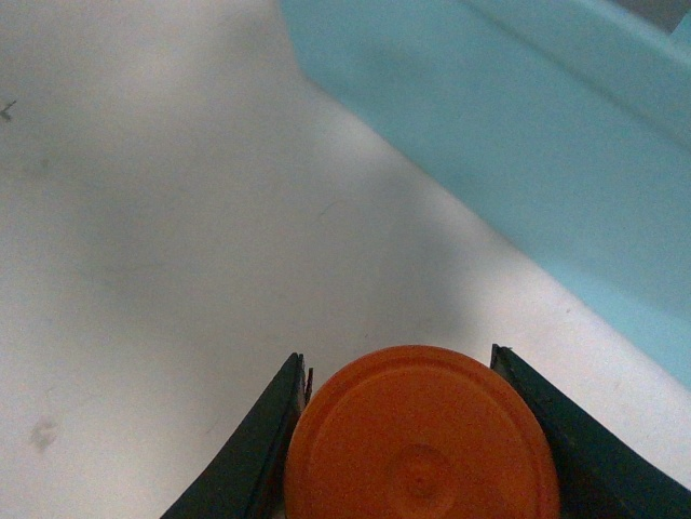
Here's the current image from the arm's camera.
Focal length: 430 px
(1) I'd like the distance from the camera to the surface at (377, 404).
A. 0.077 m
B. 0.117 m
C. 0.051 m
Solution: A.
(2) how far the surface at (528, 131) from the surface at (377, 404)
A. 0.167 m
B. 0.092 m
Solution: B.
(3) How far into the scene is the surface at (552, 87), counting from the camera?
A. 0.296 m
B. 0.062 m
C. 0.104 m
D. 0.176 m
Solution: C.
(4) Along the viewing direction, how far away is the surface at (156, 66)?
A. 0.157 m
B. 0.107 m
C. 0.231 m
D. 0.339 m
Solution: C.
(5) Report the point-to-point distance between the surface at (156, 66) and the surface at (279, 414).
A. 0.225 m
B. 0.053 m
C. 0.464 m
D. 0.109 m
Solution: A.
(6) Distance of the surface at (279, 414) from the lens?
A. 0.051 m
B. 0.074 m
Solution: B.
